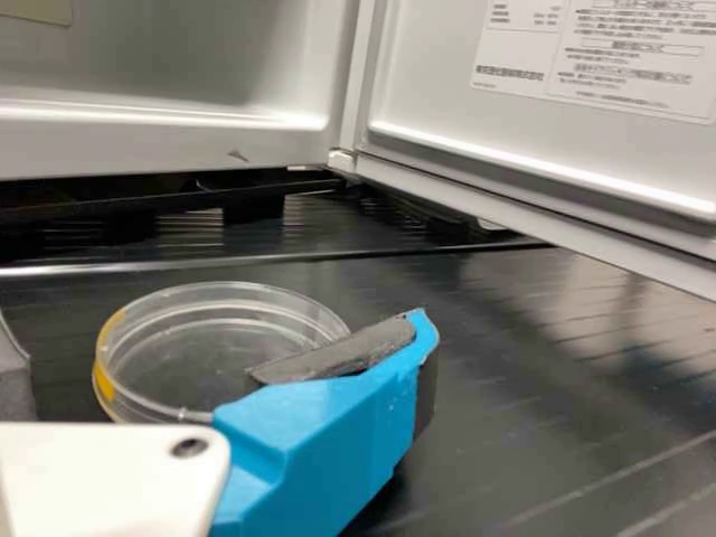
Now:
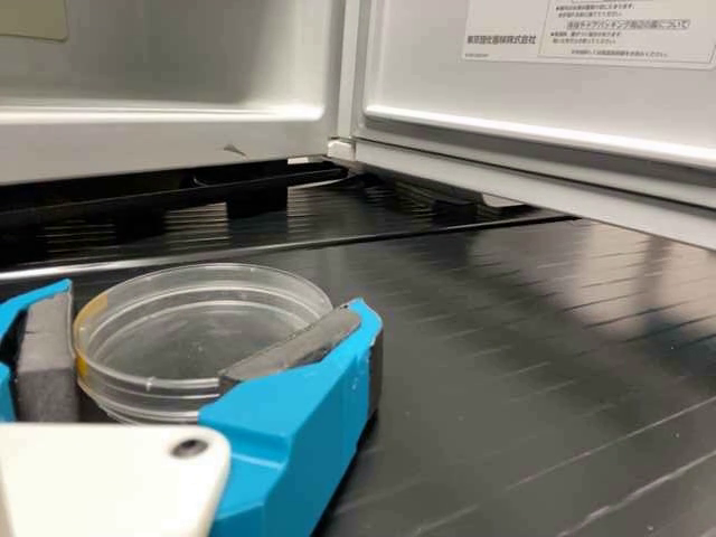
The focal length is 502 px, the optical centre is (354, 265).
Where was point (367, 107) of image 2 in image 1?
[372, 123]
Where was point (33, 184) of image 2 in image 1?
[37, 180]
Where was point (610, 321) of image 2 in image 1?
[598, 356]
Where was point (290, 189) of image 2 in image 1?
[287, 197]
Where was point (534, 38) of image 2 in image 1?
[542, 75]
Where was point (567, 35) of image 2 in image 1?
[574, 76]
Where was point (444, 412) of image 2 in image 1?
[444, 443]
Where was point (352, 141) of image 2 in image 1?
[354, 154]
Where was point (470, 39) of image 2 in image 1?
[479, 69]
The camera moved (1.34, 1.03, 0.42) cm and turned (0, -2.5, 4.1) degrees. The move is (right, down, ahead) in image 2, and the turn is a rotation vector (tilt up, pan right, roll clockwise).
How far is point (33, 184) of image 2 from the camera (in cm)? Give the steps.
In image 1: (37, 180)
Lens distortion: small
Corrected for the turn = (37, 180) rotated by (0, 2.5, -4.1) degrees = (62, 204)
Shift in x = 62 − 33 = 29 px
Pixels from centre = 62 − 354 = -292 px
Depth = (focal length × move right − pixels from centre × move ahead) / shift = (502 × 1.34 − (-292) × 0.42) / 29 = (672.68 − (-122.64)) / 29 = 795.32 / 29 = 27.4 cm
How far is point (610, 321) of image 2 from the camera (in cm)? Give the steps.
In image 1: (598, 356)
Lens distortion: small
Corrected for the turn = (598, 356) rotated by (0, 2.5, -4.1) degrees = (632, 339)
Shift in x = 632 − 610 = 22 px
Pixels from centre = 632 − 354 = 278 px
Depth = (focal length × move right − pixels from centre × move ahead) / shift = (502 × 1.34 − 278 × 0.42) / 22 = (672.68 − 116.76) / 22 = 555.92 / 22 = 25.3 cm
